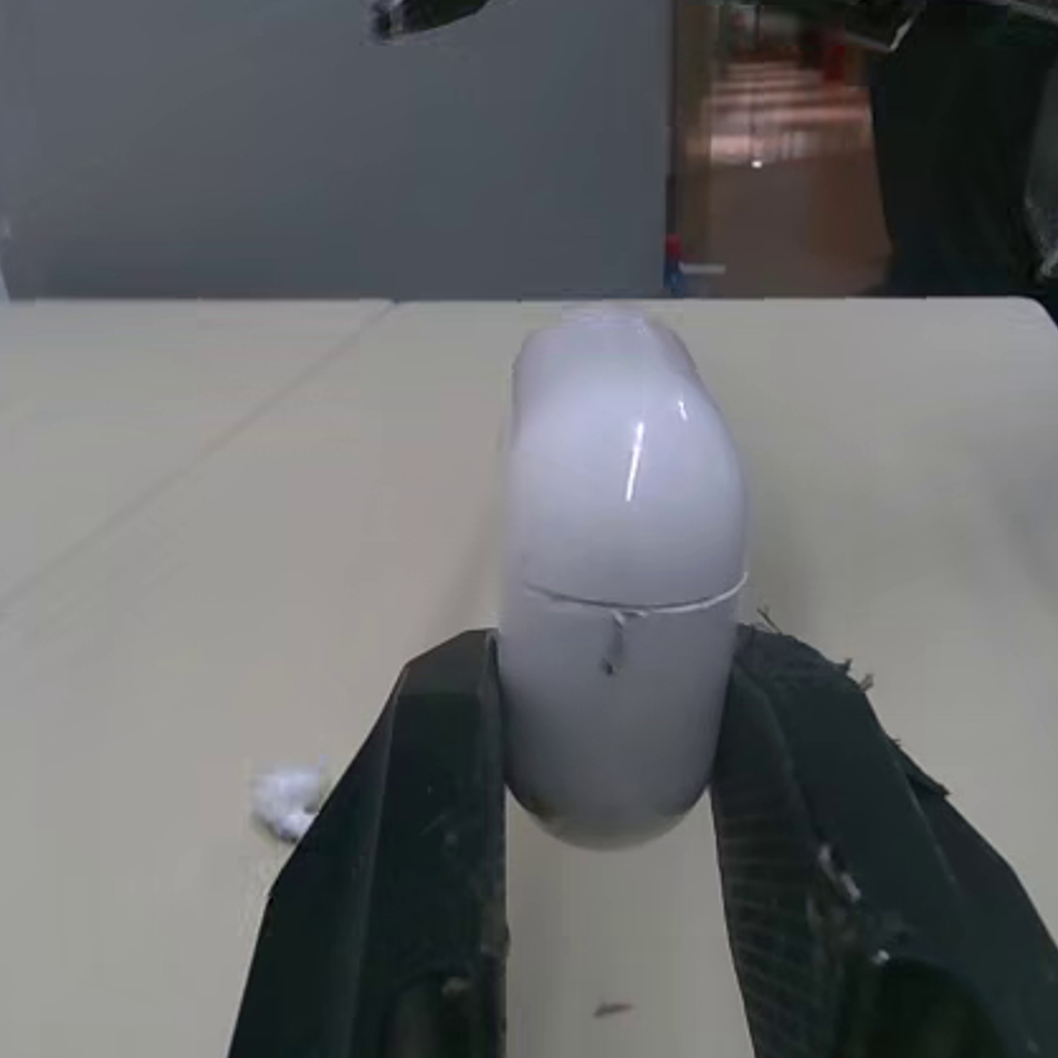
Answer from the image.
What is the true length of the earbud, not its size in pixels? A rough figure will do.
around 51 mm
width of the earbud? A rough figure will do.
around 19 mm
